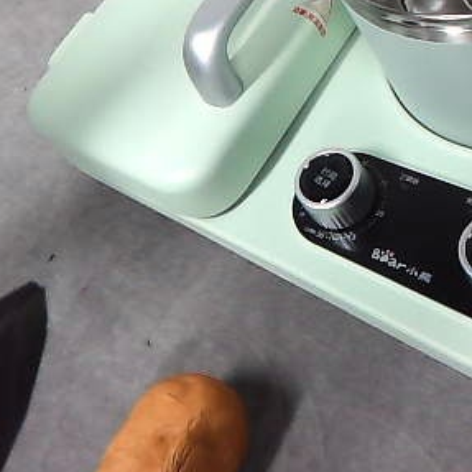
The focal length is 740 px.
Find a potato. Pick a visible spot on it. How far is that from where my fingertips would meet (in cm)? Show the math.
Where the fingertips would meet: pixel (282, 305), depth ≈ 12.3 cm
Potato: pixel (168, 451), depth ≈ 32.6 cm
Forward = object depth − fingertip depth = 32.6 − 12.3 = 20.3 cm
Right of the fingertips ≈ -4.8 cm
Down from the fingertips ≈ 11.2 cm
Straight-line distance = √(forward² + right² + down²) = √(20.3² + (-4.8)² + 11.2²) = 23.7 cm
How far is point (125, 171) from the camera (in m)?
0.387
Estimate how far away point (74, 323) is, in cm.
45.6
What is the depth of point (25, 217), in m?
0.531
